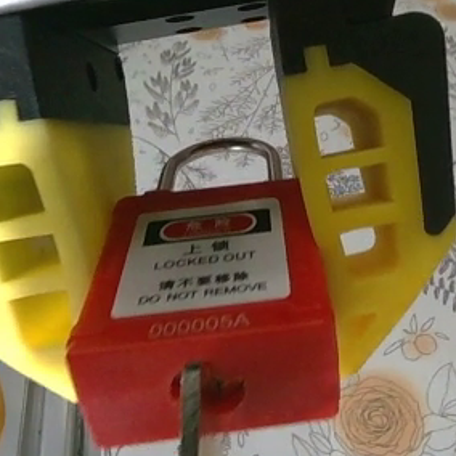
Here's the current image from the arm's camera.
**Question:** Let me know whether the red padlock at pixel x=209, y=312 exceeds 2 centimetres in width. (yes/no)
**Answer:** Yes

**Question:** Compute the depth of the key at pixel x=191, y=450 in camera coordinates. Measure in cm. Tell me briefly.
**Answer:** I'd estimate 8.0 centimetres.

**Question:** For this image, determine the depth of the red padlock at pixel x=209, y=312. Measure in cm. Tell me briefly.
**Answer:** Roughly 9.1 centimetres.

